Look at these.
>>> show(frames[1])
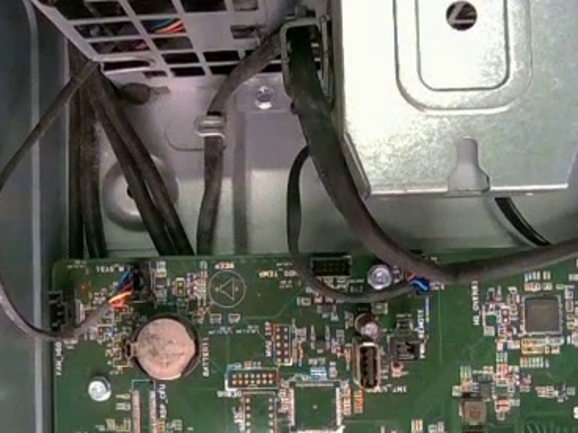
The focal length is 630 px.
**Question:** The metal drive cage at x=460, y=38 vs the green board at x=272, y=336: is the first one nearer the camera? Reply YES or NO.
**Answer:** YES

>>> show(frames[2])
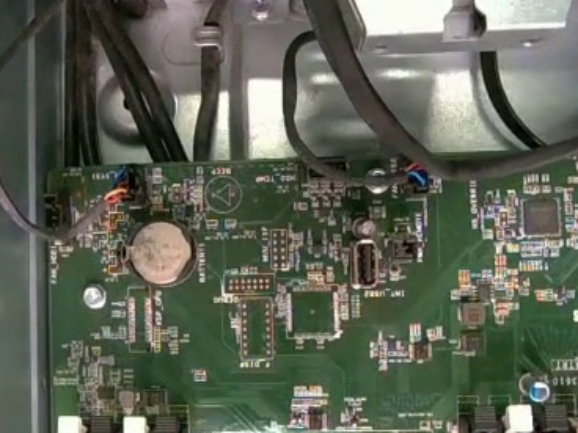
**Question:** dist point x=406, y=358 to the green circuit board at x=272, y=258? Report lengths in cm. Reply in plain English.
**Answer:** Point x=406, y=358 and the green circuit board at x=272, y=258 are 5.4 cm apart.

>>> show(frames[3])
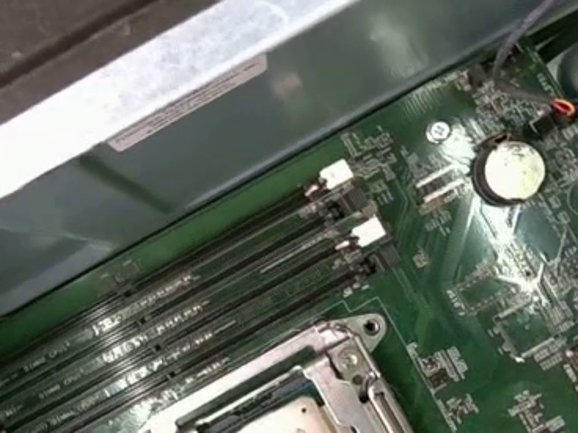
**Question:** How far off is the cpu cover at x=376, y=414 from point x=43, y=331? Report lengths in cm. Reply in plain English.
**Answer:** Going straight from point x=43, y=331 to the cpu cover at x=376, y=414 covers 11.5 cm.

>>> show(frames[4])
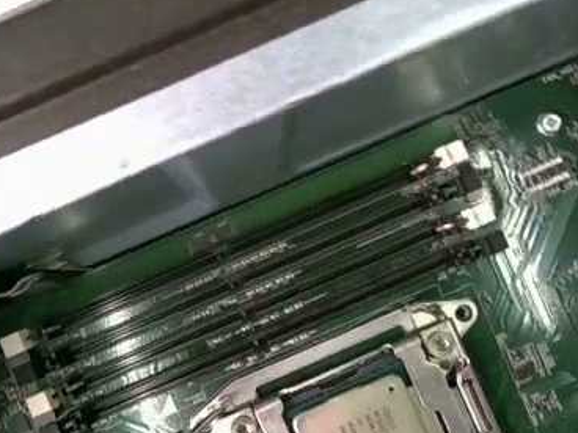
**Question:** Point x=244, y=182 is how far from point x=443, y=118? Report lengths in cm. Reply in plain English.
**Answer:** The vector from point x=443, y=118 to point x=244, y=182 has a length of 7.5 cm.

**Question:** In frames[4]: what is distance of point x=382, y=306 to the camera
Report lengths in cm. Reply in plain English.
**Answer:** From where the picture was taken, point x=382, y=306 is about 20.8 cm away.

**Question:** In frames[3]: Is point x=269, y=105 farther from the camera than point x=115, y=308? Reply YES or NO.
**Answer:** NO

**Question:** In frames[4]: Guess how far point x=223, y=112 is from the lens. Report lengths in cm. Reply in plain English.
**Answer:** Along the camera's viewing axis, point x=223, y=112 is 6.1 cm out.

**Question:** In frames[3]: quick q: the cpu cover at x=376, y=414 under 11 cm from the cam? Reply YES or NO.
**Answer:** NO

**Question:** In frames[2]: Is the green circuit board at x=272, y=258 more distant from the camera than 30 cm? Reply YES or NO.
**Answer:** NO

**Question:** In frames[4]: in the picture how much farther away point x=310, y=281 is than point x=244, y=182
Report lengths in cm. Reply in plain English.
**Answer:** From the camera, point x=310, y=281 is more distant than point x=244, y=182 by 3.3 cm.

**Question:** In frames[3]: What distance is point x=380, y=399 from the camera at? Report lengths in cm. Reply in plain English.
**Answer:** Along the camera's viewing axis, point x=380, y=399 is 20.1 cm out.

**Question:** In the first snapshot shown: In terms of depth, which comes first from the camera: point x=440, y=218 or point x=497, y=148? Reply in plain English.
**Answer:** Between point x=440, y=218 and point x=497, y=148, the one closer to the camera is point x=497, y=148.

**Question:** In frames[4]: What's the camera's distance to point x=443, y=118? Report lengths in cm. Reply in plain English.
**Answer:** Point x=443, y=118 sits 20.7 cm from the camera.

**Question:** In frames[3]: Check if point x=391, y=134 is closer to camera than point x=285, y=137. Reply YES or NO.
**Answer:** NO

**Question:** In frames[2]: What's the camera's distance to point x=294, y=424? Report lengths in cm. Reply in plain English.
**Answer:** Relative to the camera, point x=294, y=424 sits at a depth of 19.9 cm.

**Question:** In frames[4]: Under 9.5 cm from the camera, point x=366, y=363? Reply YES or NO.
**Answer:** NO

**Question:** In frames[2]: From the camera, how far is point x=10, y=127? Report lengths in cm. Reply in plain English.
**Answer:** The camera sees point x=10, y=127 at a depth of 18.9 cm.

